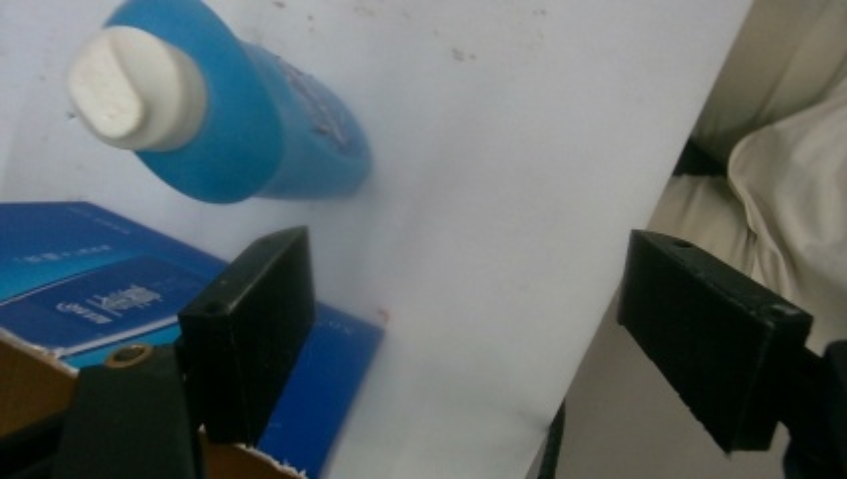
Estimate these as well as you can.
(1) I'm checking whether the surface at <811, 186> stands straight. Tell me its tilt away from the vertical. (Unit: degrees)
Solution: 50
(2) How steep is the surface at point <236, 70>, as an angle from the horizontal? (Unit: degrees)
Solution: 65
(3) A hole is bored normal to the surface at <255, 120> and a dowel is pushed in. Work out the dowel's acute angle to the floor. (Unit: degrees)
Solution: 28
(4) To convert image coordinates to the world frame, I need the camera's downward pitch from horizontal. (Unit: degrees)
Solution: 81
